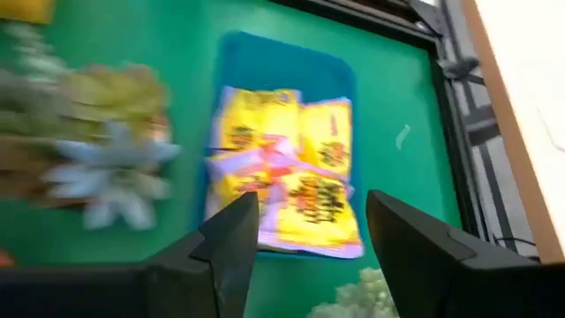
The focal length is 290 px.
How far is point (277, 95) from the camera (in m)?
0.291
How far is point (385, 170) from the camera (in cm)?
32.6
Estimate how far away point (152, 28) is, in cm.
29.9
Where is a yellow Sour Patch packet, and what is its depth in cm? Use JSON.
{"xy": [324, 115], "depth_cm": 26.6}
